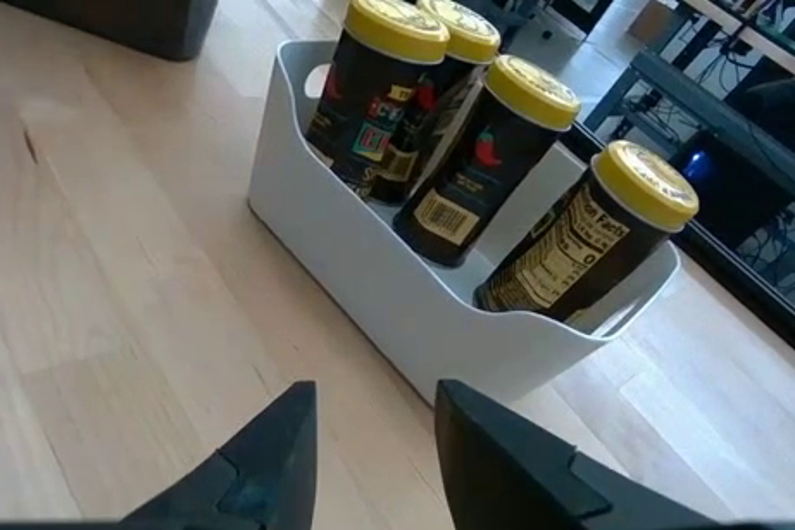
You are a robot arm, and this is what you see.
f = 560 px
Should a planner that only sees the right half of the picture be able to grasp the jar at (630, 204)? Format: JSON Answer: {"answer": "yes"}
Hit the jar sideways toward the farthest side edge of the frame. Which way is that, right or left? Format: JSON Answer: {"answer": "left"}
